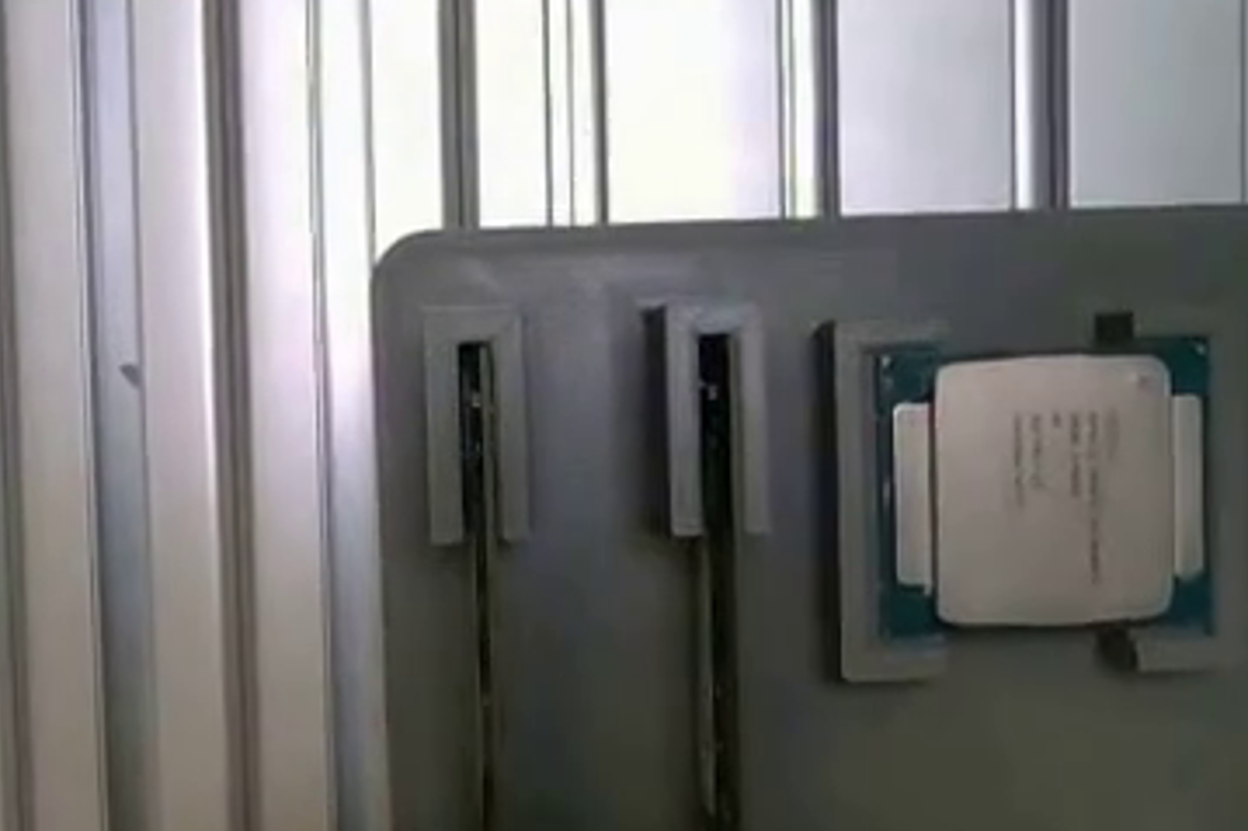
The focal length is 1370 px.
Quick check: width of the square silver processor?
About 1.7 in.
Roughly how far is the square silver processor at <1058, 509> from the grey parts tray at <1128, 811> in the actual scene?
About 2.2 in.
